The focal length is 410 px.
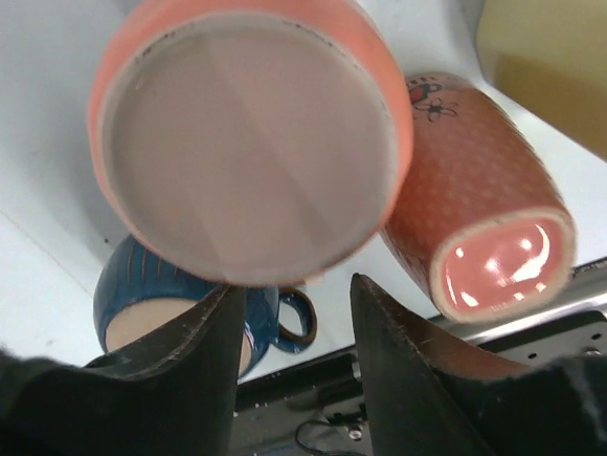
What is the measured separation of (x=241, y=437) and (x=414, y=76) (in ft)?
0.972

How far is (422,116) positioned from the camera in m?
0.144

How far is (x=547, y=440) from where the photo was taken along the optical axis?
3.5cm

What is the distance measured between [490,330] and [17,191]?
0.285m

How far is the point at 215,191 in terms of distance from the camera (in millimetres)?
101

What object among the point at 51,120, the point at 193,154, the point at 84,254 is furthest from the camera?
the point at 84,254

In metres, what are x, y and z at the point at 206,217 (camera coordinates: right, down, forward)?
(-0.025, -0.003, 0.105)

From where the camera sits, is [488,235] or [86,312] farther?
[86,312]

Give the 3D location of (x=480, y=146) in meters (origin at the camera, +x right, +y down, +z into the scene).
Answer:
(0.054, -0.025, 0.125)

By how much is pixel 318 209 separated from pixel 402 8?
0.103 m

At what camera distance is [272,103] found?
0.292 feet

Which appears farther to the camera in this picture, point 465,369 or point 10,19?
point 10,19

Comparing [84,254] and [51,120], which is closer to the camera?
[51,120]

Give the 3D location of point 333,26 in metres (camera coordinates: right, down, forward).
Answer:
(0.006, -0.041, 0.083)

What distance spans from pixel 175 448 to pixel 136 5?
15.5 centimetres

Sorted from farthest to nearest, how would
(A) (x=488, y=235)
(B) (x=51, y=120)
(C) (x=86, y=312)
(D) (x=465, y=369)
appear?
(C) (x=86, y=312), (B) (x=51, y=120), (A) (x=488, y=235), (D) (x=465, y=369)

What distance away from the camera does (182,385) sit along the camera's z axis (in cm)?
6.8

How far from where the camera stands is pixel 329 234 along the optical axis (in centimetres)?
10.9

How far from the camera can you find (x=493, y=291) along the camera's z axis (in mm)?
127

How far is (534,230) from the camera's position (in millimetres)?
113

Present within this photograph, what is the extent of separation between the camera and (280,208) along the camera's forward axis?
10.4 cm

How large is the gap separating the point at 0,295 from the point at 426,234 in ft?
0.804
